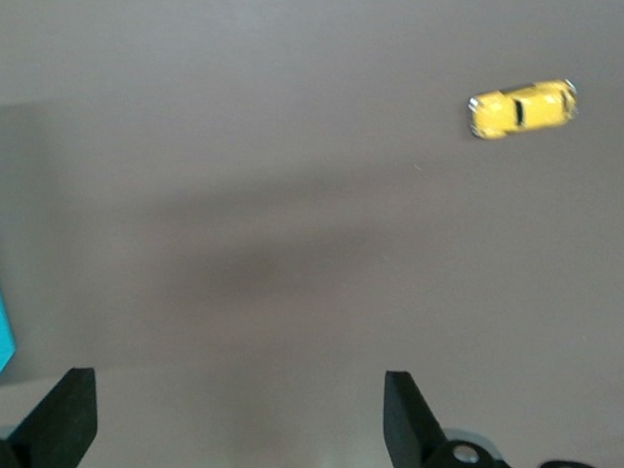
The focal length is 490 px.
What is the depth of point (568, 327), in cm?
60.7
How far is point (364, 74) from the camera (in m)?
0.526
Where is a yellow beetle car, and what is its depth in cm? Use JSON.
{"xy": [539, 105], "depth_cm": 51.0}
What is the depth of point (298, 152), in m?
0.545
